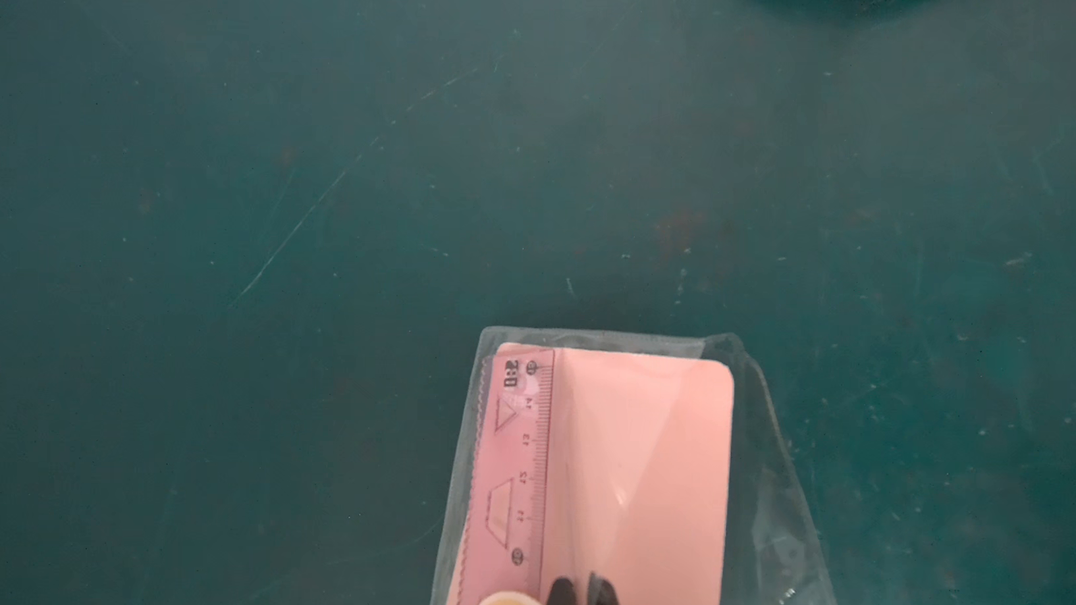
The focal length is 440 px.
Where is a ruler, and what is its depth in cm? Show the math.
Pixel: (500, 549)
Edge pixels: (471, 483), (546, 488)
Size in pixels = sqrt((546 - 471)^2 + (488 - 483)^2) = 75 px
Real size: about 1.8 cm
Depth = focal length * real size / size in pixels = 440 * 1.8 / 75 = 10.6 cm
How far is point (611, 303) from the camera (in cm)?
15.0
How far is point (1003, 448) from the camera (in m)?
0.128
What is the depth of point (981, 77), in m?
0.154
